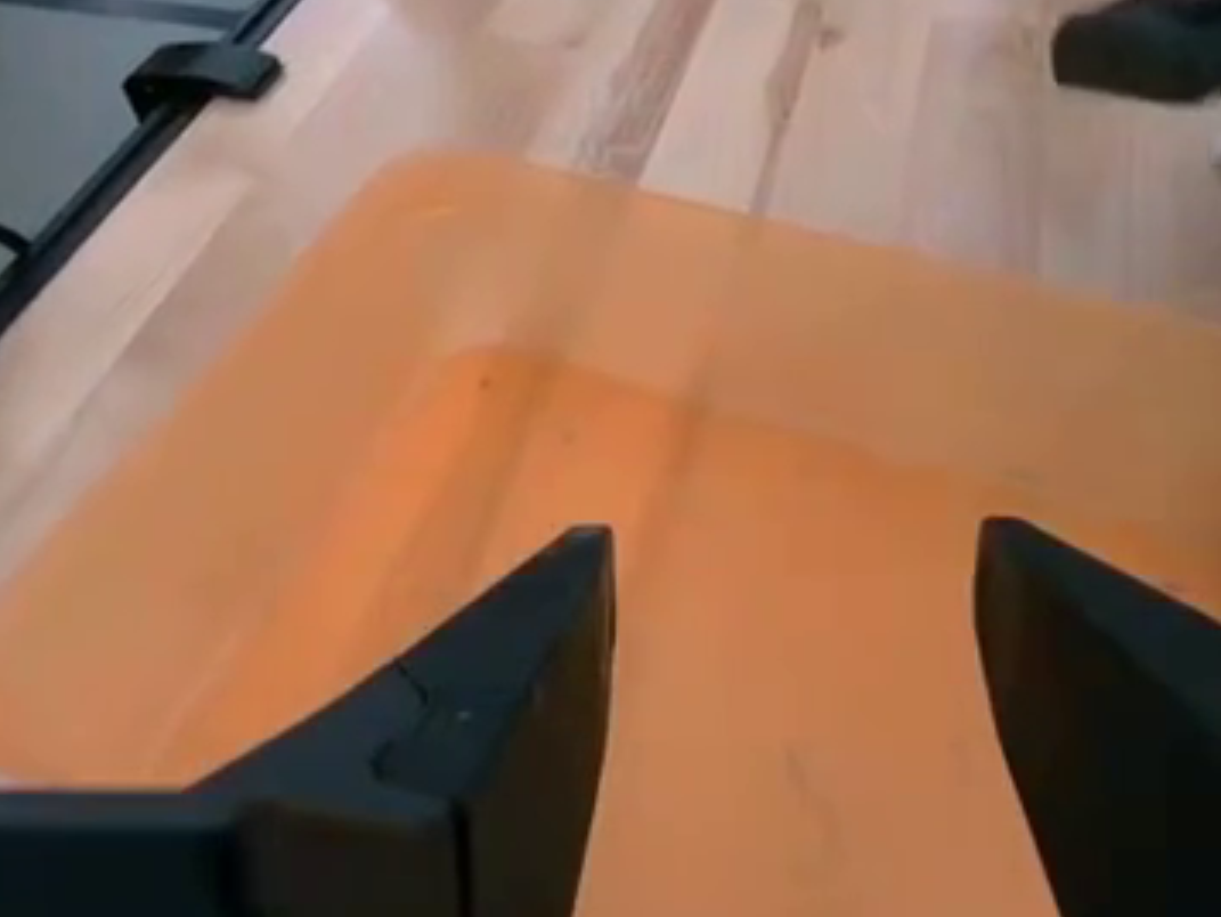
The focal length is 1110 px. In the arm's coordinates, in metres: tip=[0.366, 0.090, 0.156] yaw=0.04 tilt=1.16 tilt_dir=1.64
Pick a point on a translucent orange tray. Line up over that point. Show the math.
Translucent orange tray: at (610, 487)
Where the gripper would land: below the picture
Offset right in the picture ≈ -0.039 m
Offset up in the picture ≈ 0.134 m
Picture right, in the arm's axes = (cos(yaw), sin(yaw)) = (cos(0.04), sin(0.04)) = (0.999, 0.040)
Picture up, in the arm's axes = (-sin(yaw), cos(yaw)) = (-0.040, 0.999)
Move = offset right × picture right + offset up × picture up = -0.039 × (0.999, 0.040) + 0.134 × (-0.040, 0.999) = (-0.044, 0.132) m
Target = tip + move = (0.366, 0.090) + (-0.044, 0.132) = (0.322, 0.222) m
Length of the move = √((-0.044)² + 0.132²) = 0.139 m
Lined up before moving (within 0.02 m)? 0.139 ≥ 0.02, so no
